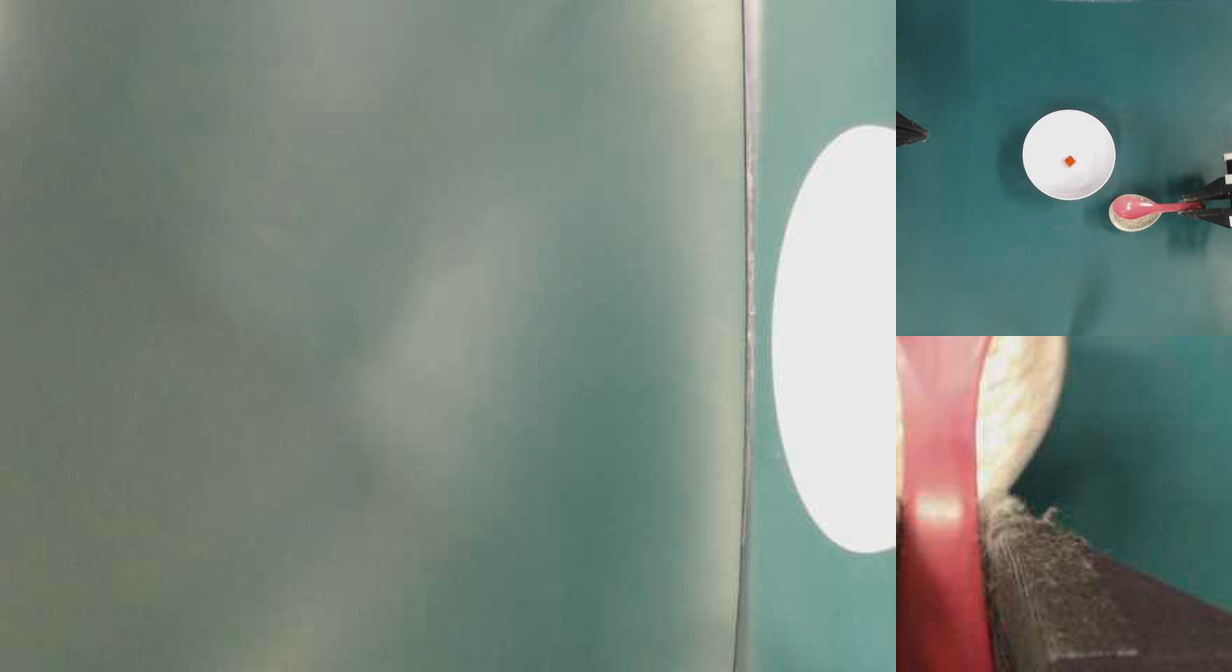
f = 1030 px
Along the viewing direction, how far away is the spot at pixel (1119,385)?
10.6 inches.
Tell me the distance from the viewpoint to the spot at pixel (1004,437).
9.6 inches.
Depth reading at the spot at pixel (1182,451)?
10.2 inches.
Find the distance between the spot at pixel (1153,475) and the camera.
10.0 inches.
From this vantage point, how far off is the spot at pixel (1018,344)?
10.0 inches.
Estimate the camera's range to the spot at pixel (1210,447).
10.2 inches.
